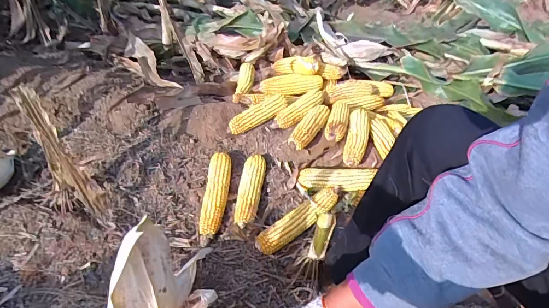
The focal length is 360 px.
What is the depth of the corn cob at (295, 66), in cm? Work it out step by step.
Endpoints: (271, 65), (319, 65)
Actual size ≈ 16.2 cm
Size in the image = 319 - 271 = 48 px
Distance = focal length × actual size / size in the image = 360 × 16.2 / 48 = 121.5 cm
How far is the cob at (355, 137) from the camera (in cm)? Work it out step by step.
Endpoints: (362, 108), (351, 166)
Actual size ≈ 15.9 cm
Size in the image = √((362 - 351)² + (166 - 108)²) = 59 px
Distance = focal length × actual size / size in the image = 360 × 15.9 / 59 = 97.0 cm
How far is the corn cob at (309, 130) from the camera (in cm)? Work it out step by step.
Endpoints: (327, 106), (294, 146)
Actual size ≈ 13.8 cm
Size in the image = √((327 - 294)² + (146 - 106)²) = 52 px
Distance = focal length × actual size / size in the image = 360 × 13.8 / 52 = 95.5 cm
